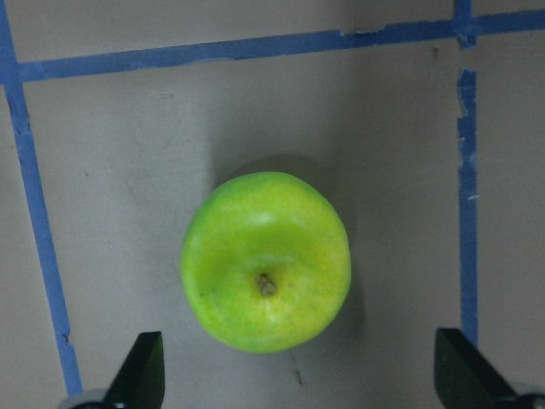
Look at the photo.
**Does the apple have a width larger than 1.8 inches?**
Yep

